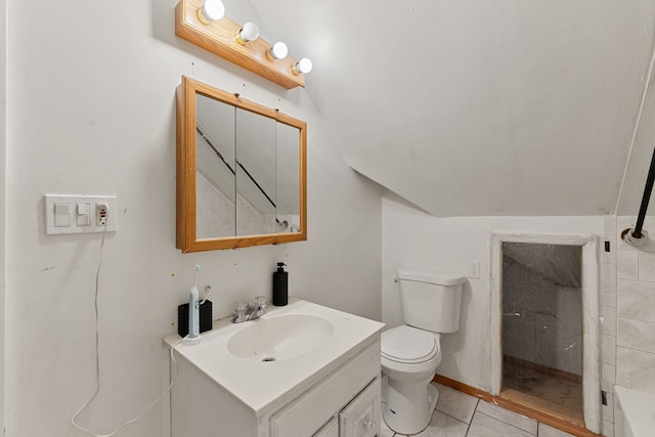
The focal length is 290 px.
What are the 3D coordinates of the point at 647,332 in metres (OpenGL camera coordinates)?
(1.54, -0.55, -1.38)

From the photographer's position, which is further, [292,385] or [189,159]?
[189,159]

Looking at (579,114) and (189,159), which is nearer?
(189,159)

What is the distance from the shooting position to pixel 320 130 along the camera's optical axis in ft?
5.46

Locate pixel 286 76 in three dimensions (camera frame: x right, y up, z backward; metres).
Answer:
(-0.19, 0.66, -1.32)

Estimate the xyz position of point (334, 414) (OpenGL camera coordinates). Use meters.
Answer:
(0.02, -0.61, -0.89)

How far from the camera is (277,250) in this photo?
140 centimetres

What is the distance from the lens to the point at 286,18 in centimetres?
136

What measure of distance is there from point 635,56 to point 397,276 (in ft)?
5.15

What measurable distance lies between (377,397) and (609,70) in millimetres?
1481

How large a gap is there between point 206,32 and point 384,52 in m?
0.74

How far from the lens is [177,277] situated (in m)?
1.04

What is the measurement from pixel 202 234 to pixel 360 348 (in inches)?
27.4

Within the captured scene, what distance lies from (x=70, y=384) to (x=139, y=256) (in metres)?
0.39

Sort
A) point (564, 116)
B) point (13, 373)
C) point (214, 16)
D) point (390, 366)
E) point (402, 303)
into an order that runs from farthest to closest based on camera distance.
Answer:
point (402, 303) → point (390, 366) → point (564, 116) → point (214, 16) → point (13, 373)

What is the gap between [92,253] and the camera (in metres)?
0.85

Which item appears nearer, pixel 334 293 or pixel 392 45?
pixel 392 45

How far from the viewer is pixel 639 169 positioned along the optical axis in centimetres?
126

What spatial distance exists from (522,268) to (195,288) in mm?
1855

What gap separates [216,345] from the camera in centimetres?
96

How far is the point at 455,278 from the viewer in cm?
180

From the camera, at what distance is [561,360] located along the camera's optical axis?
1.72 metres

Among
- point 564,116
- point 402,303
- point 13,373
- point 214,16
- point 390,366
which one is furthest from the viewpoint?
point 402,303
